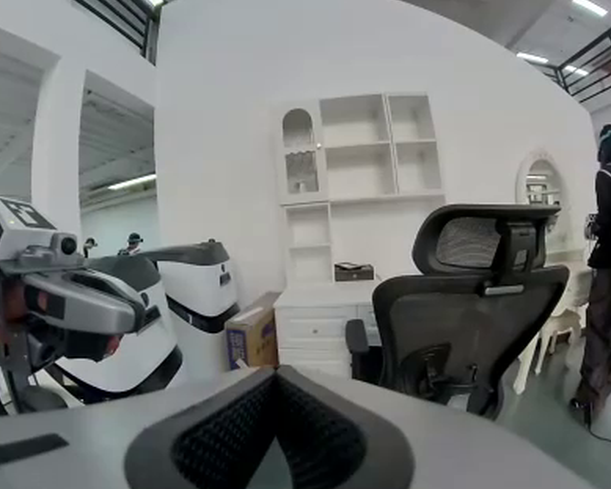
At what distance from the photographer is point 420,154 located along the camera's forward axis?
1.481m

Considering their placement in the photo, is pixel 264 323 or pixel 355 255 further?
pixel 355 255

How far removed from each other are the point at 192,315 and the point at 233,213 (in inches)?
31.42

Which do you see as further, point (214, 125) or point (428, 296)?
point (214, 125)

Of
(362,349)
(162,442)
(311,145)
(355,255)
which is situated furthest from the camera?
(355,255)

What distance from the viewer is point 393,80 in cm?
141.6

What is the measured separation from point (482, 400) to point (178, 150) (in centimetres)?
231.0

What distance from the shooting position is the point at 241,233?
5.361 feet

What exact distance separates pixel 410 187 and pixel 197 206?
1.535m

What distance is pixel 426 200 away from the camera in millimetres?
1445

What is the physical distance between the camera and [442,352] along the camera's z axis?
0.585 m

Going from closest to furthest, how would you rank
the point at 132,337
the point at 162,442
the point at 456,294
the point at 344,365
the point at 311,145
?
1. the point at 162,442
2. the point at 456,294
3. the point at 132,337
4. the point at 344,365
5. the point at 311,145

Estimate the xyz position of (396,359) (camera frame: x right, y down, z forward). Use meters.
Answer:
(0.253, 0.309, 0.593)

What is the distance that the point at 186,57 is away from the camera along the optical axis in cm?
161.2

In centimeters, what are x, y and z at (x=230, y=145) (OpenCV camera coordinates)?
(-53.7, -72.7, 160.3)

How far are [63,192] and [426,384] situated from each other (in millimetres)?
1855

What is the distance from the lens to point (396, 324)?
1.728 ft

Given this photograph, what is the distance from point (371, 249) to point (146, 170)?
3.710m

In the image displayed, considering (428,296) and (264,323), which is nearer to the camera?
(428,296)

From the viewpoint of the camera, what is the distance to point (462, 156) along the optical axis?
142.8 cm

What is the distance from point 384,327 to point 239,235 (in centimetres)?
130.7

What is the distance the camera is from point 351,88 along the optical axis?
1.455m

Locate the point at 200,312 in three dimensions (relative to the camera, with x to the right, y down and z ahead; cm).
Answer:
(-54.2, 35.1, 112.4)
